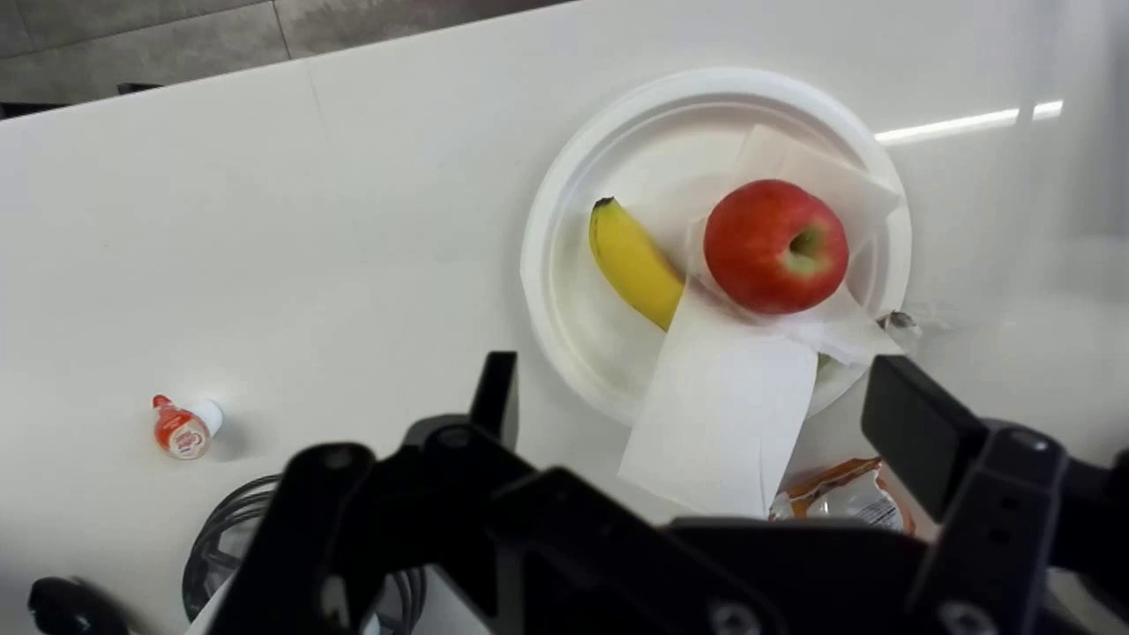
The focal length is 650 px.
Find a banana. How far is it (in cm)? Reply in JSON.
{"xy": [638, 265], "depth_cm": 36.5}
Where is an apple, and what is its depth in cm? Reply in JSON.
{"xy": [776, 248], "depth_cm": 32.1}
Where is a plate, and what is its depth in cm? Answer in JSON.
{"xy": [537, 251], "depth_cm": 38.0}
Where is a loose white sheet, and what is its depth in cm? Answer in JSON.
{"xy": [723, 409], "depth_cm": 34.2}
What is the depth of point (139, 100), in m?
0.374
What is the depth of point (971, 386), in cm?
41.6
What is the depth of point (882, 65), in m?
0.358
